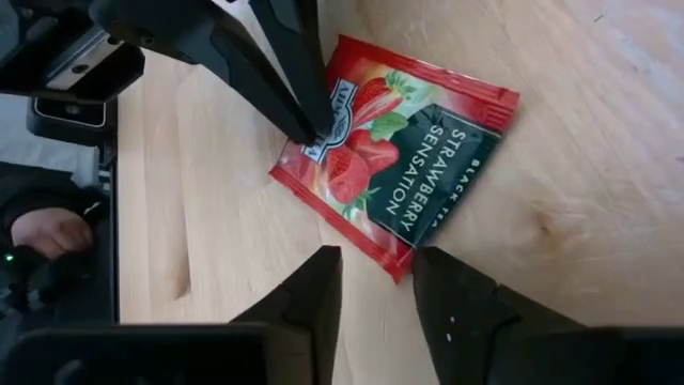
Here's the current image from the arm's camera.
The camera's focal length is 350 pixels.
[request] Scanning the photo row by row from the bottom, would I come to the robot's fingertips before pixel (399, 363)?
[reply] no
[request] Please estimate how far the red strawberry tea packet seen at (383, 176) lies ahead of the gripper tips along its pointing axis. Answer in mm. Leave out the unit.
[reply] 12
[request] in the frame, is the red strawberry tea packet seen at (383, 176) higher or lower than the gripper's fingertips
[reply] higher
